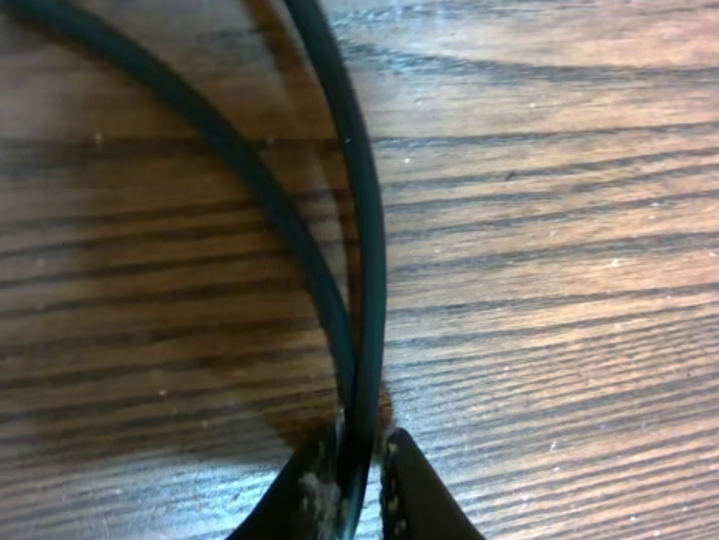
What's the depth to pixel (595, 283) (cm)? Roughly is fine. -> Close to 10 centimeters.
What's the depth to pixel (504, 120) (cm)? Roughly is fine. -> Close to 8 centimeters.
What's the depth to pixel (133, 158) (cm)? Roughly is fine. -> Close to 7 centimeters.
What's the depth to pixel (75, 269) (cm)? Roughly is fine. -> Close to 8 centimeters.
